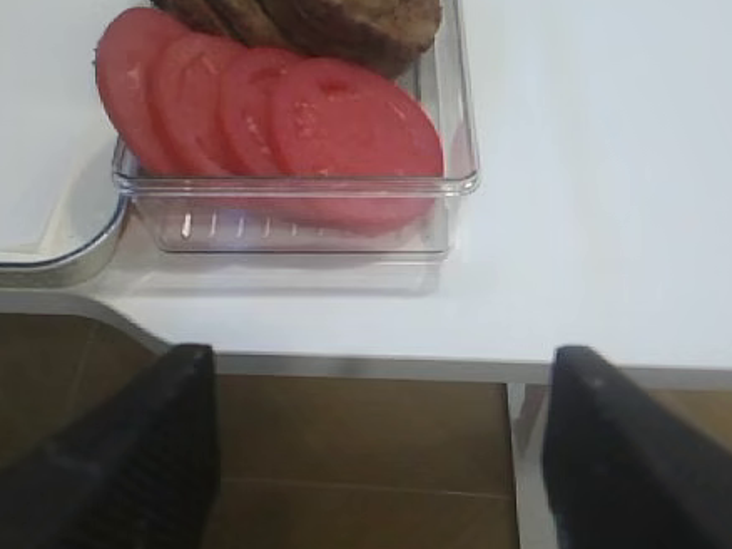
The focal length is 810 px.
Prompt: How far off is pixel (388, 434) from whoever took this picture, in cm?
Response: 124.4 cm

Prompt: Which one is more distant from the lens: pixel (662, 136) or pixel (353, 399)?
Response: pixel (353, 399)

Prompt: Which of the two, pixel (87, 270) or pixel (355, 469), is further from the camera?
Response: pixel (355, 469)

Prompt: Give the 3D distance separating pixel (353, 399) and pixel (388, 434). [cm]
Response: 7.9 cm

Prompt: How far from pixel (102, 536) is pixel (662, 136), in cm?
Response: 34.0 cm

